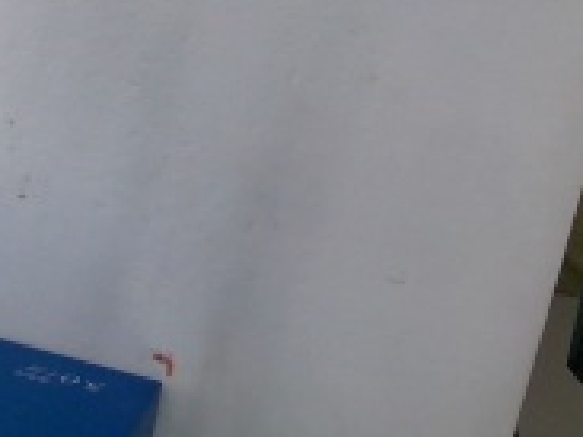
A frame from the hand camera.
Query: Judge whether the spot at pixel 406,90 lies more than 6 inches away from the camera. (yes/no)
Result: yes
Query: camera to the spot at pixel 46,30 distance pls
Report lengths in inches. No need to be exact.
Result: roughly 11 inches
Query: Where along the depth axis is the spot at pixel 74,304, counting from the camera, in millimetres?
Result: roughly 286 millimetres
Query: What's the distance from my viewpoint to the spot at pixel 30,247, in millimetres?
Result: roughly 285 millimetres
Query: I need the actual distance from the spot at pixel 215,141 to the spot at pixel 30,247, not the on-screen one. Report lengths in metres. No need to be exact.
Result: roughly 0.09 metres
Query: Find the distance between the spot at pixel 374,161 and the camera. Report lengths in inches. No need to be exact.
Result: roughly 11 inches
